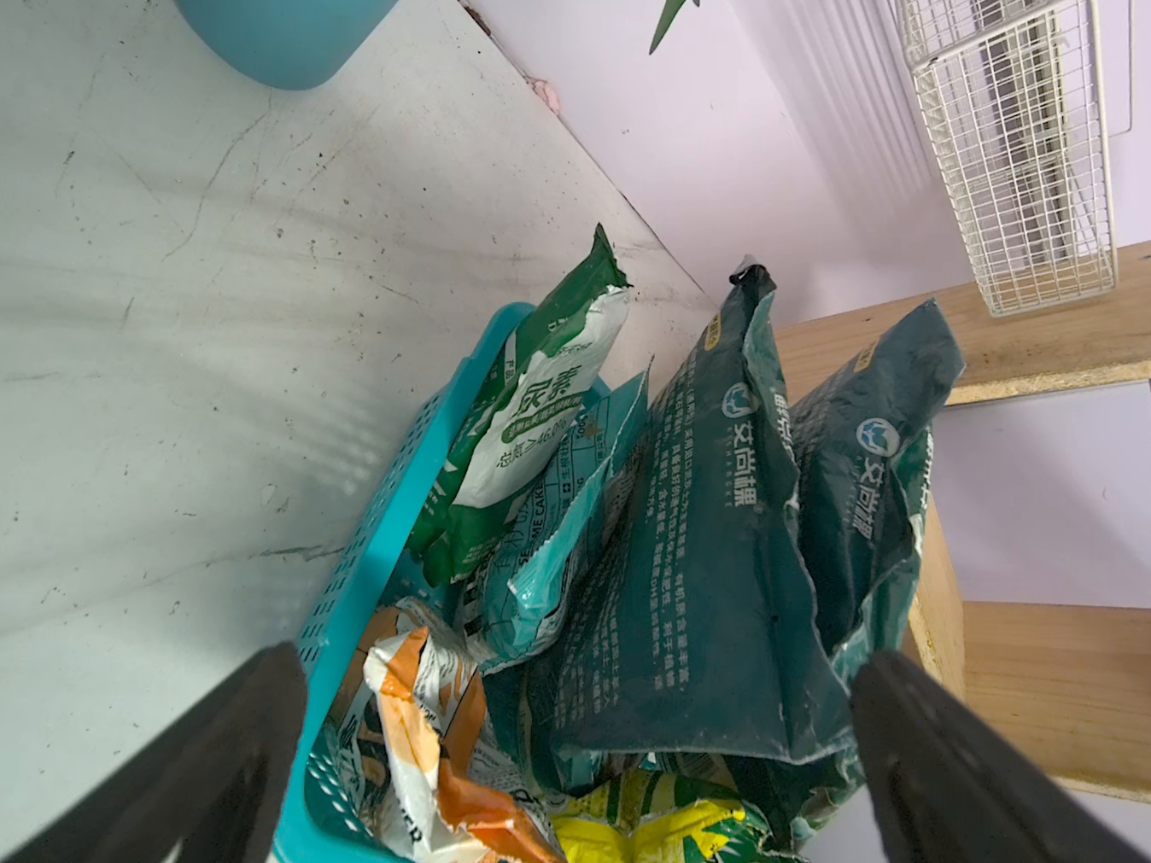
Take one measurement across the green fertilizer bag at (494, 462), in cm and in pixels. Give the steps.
Real size ~ 21.6 cm
Endpoints: (430, 581), (611, 250)
Size in the image = sqrt((611 - 430)**2 + (581 - 250)**2) = 377 px
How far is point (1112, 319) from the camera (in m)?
0.417
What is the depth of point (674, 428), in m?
0.286
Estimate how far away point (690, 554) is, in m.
0.227
